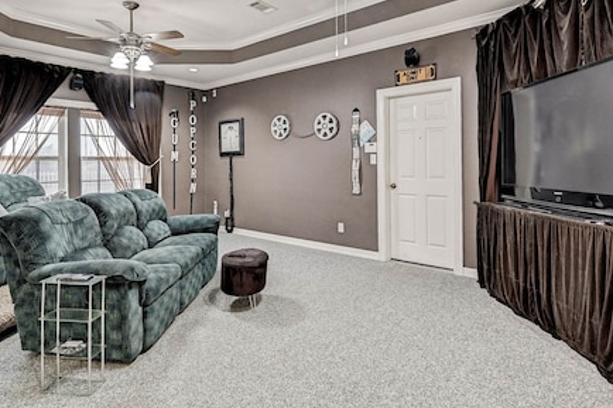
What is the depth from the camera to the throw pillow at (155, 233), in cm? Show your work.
Edge pixels: (146, 238), (168, 225)
Physical size across the view: about 26.2 cm
Apparent size = sqrt((168 - 146)^2 + (238 - 225)^2) = 26 px
Focal length: about 400 px
Depth = focal length * physical size / apparent size = 400 * 26.2 / 26 = 403.1 cm
